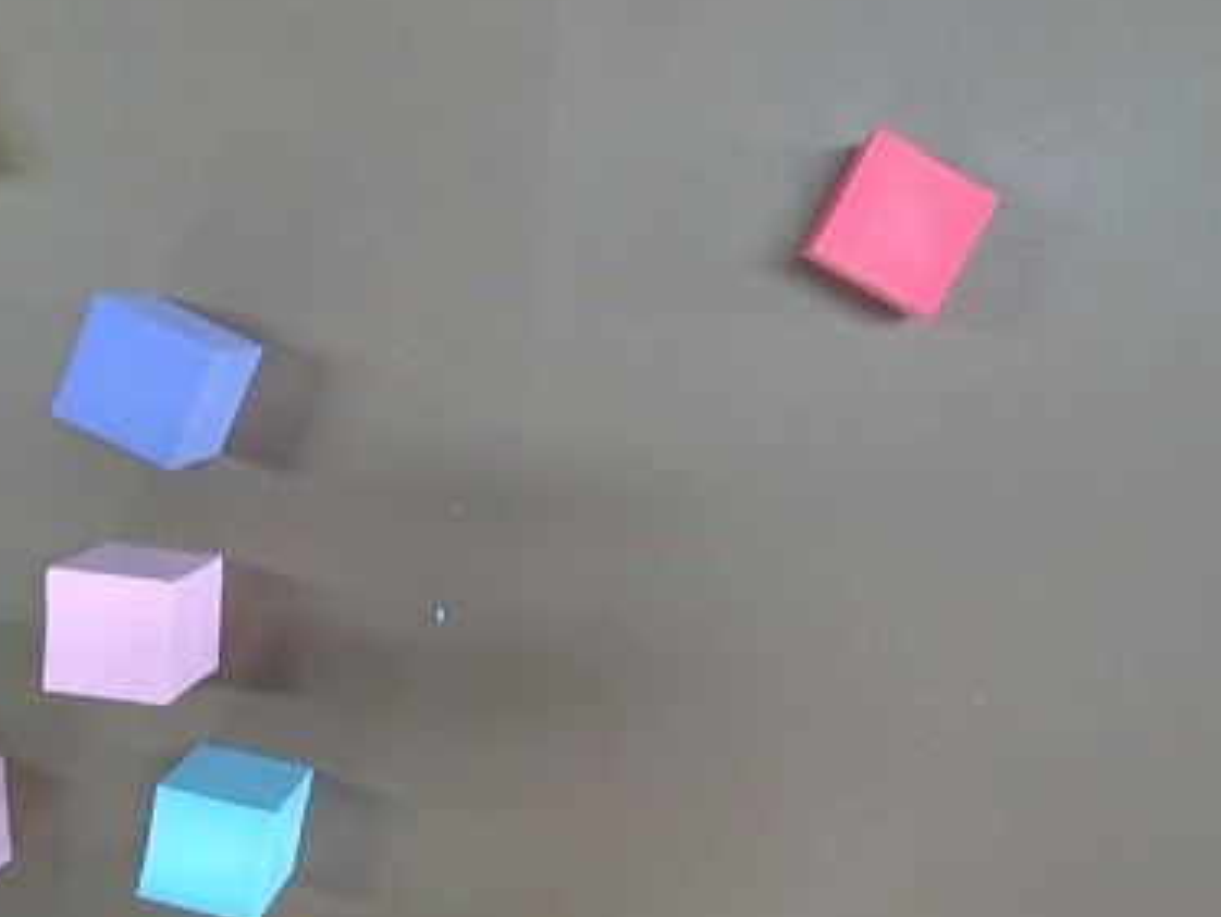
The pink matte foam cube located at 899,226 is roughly six centimetres across.
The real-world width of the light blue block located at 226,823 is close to seven centimetres.
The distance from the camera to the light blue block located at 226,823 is sixty centimetres.
